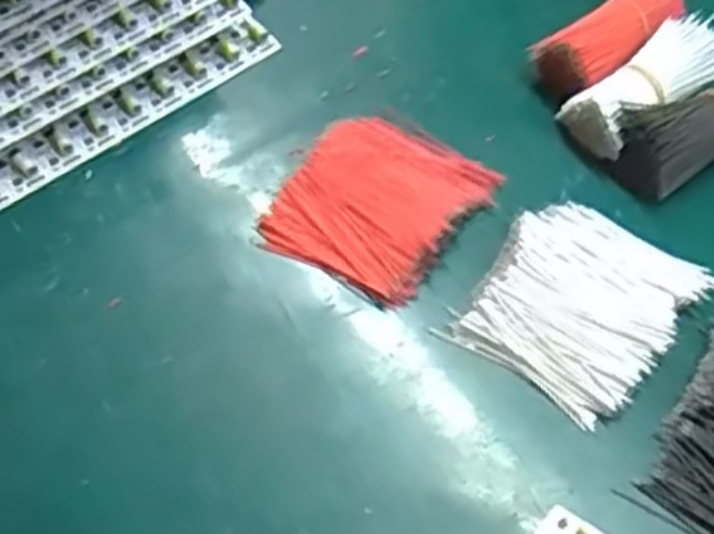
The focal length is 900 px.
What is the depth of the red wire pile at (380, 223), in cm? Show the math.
Edge pixels: (258, 232), (501, 176)
Actual size ≈ 13.1 cm
Apparent size = √((501 − 258)² + (232 − 176)²) = 249 px
Depth = focal length × actual size ÷ apparent size = 900 × 13.1 ÷ 249 = 47.3 cm
